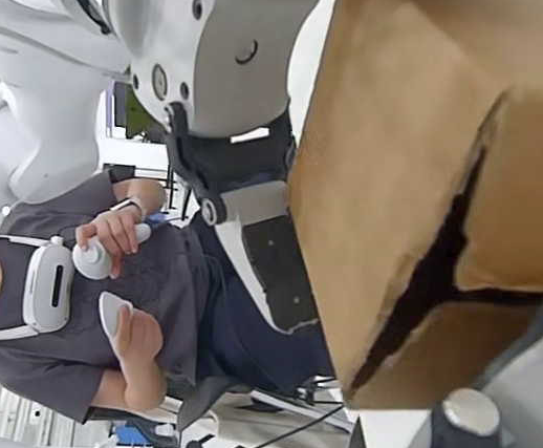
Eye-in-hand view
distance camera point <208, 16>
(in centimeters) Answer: Approximately 13.7 centimeters
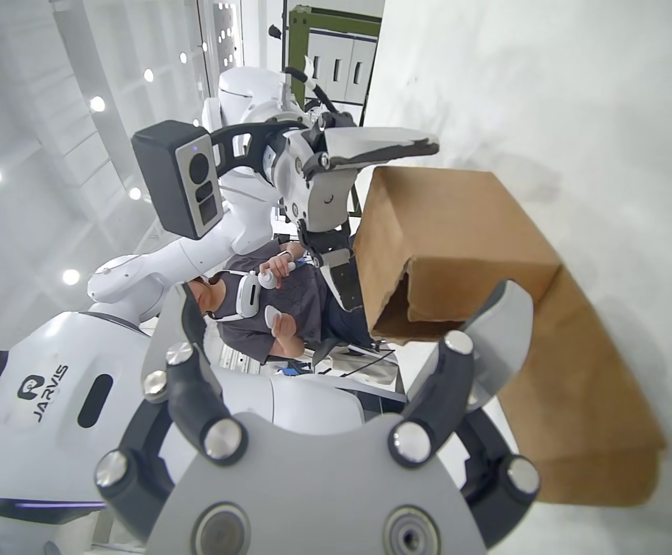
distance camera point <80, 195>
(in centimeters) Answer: Approximately 375.5 centimeters
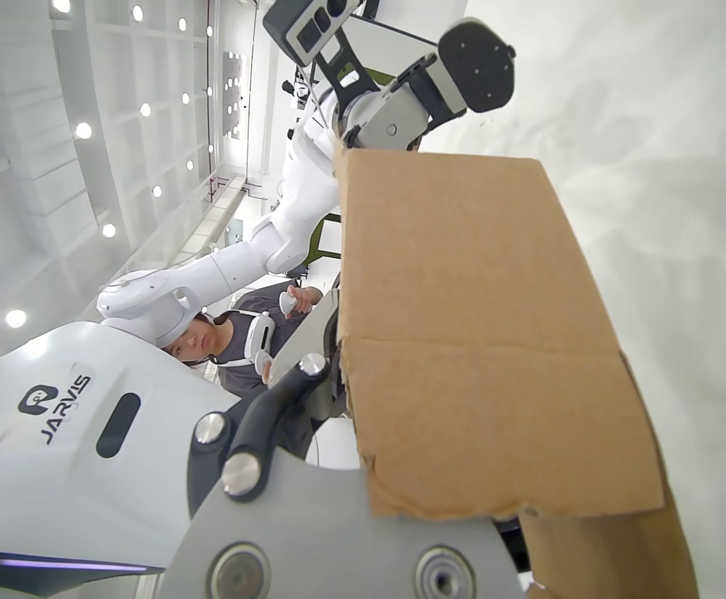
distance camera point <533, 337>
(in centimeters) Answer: Approximately 7.1 centimeters
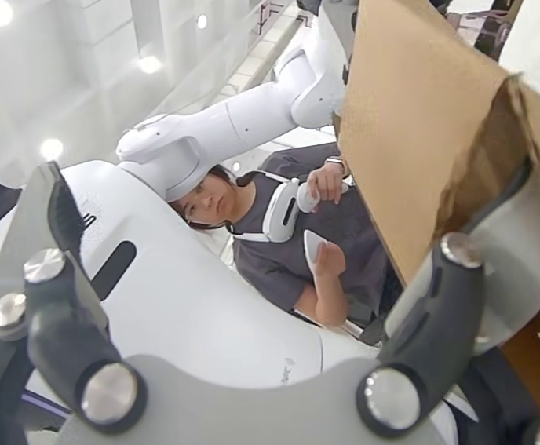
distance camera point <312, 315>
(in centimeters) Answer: Approximately 99.7 centimeters
